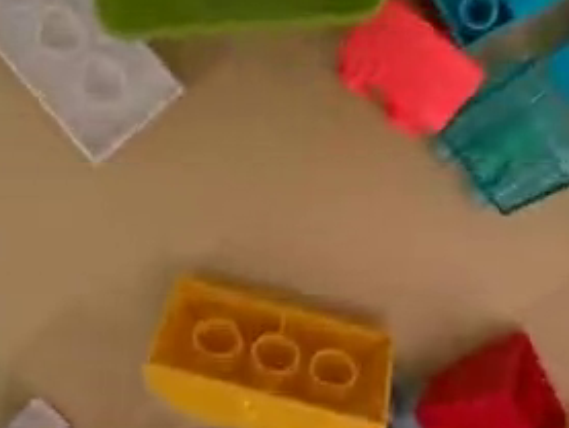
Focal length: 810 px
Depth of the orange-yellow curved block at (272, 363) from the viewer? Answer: 22.2 cm
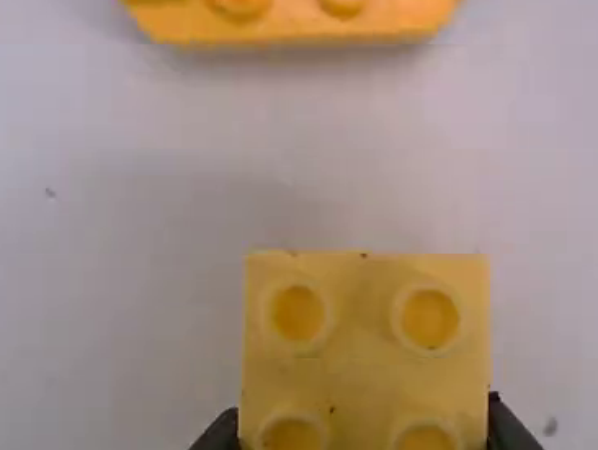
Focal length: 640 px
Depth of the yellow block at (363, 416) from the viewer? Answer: 8.3 cm
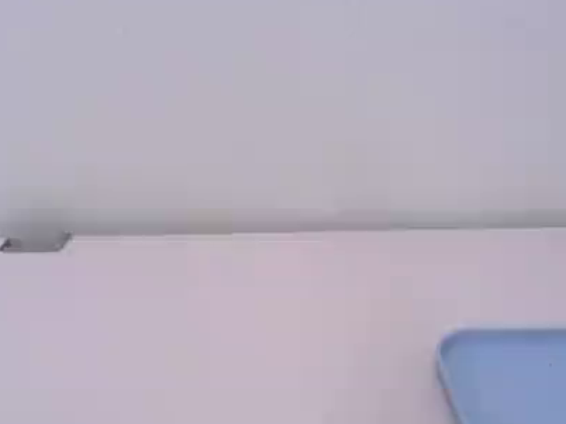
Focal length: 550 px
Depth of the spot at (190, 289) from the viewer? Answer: 48.3 cm
